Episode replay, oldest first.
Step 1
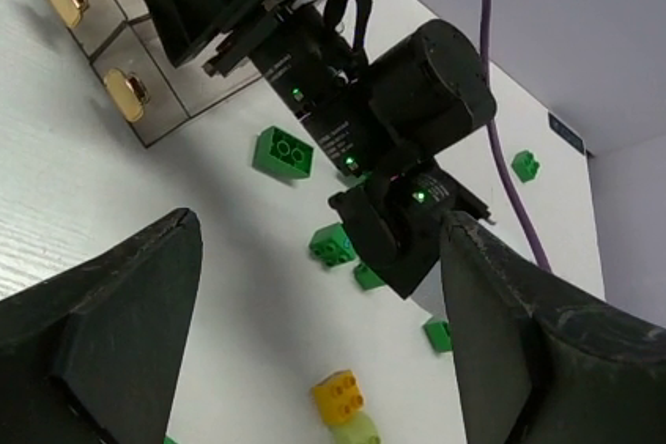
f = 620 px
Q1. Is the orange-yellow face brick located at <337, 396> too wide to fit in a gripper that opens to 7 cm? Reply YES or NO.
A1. NO

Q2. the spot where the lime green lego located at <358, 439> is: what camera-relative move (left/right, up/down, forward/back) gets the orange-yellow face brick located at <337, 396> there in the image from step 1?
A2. right: 1.6 cm, then down: 3.6 cm, then back: 0.0 cm

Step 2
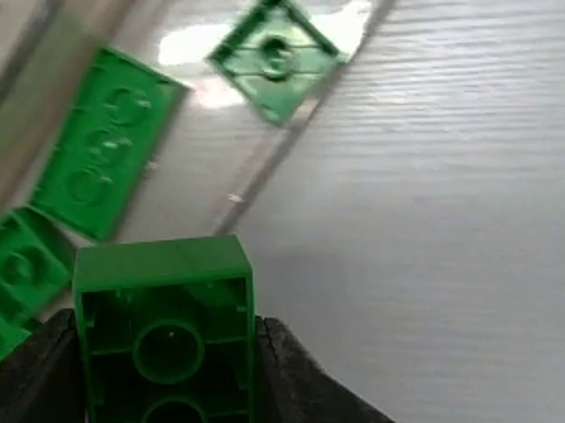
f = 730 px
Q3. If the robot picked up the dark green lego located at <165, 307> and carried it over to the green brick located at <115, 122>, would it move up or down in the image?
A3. up

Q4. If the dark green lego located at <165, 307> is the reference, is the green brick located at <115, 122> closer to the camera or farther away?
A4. farther

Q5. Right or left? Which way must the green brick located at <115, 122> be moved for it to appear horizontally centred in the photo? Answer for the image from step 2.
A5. right

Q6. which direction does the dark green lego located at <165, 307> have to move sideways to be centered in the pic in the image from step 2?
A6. right

